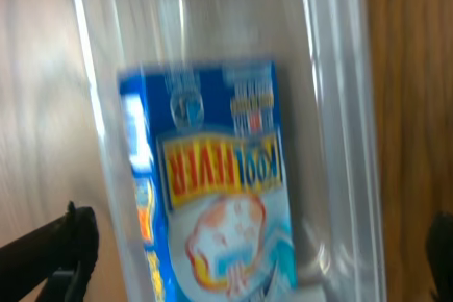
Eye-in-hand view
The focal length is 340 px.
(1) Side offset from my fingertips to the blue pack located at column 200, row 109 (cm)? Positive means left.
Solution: 3.8
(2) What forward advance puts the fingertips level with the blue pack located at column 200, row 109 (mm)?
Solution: 116
